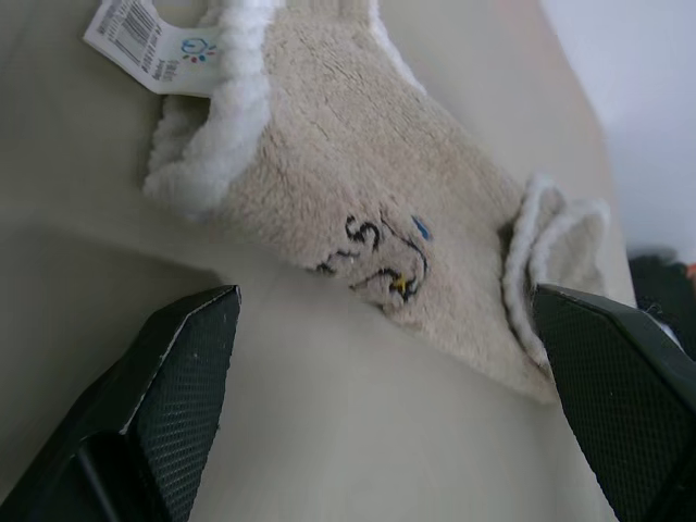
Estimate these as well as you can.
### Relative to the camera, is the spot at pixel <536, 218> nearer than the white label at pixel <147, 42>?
No

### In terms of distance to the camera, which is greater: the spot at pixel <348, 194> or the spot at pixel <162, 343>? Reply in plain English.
Given the spot at pixel <348, 194> and the spot at pixel <162, 343>, the farther one from the lens is the spot at pixel <348, 194>.

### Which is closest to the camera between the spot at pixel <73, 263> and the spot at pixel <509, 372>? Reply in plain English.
Checking the spot at pixel <73, 263> against the spot at pixel <509, 372>, the one with less depth is the spot at pixel <73, 263>.

